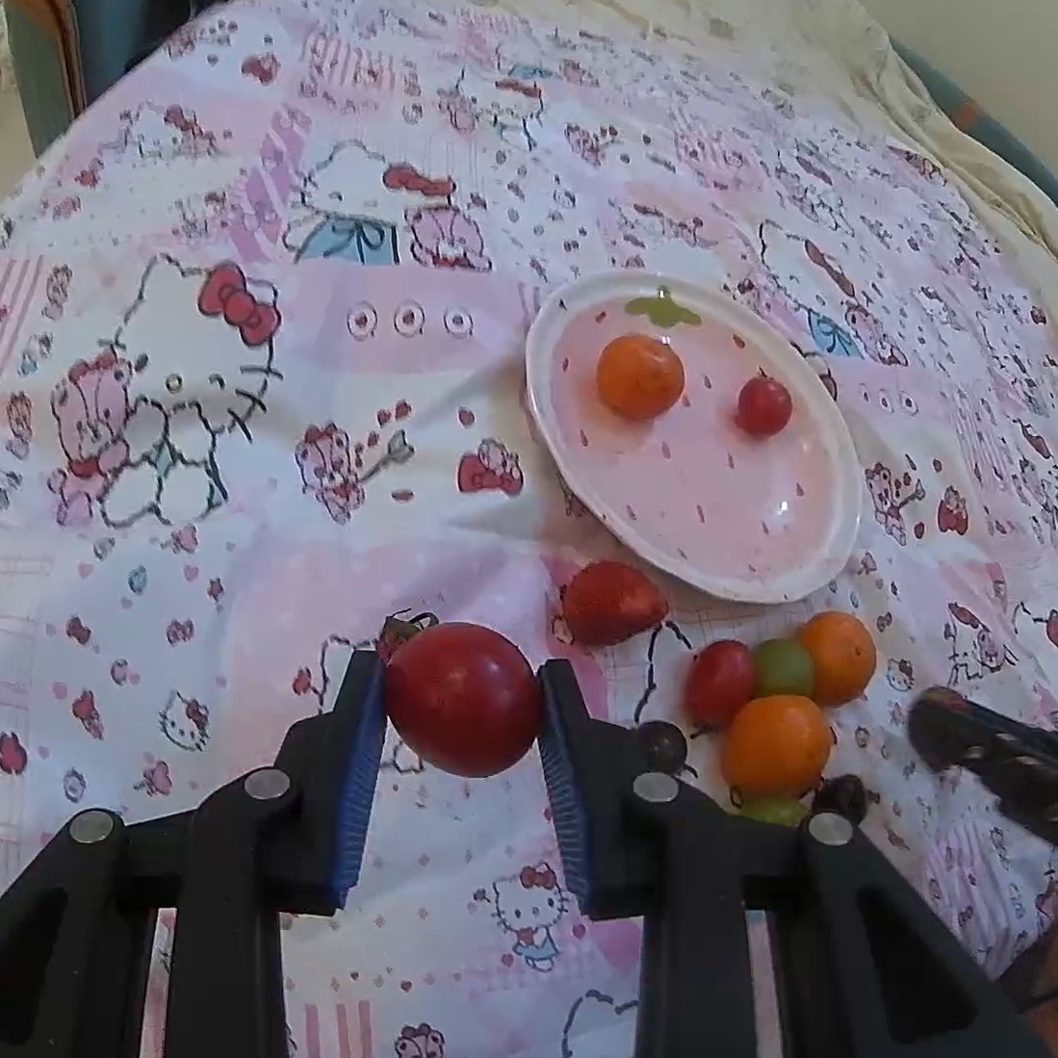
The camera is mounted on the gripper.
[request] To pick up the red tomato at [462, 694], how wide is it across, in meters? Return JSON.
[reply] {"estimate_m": 0.033}
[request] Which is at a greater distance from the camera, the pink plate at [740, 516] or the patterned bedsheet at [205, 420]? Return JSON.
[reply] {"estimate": "pink plate"}
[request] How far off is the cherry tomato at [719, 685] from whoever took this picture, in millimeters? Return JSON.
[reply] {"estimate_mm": 213}
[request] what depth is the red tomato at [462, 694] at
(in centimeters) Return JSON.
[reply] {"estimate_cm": 11.0}
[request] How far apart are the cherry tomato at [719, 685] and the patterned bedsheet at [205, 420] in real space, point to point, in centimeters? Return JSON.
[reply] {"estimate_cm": 23.7}
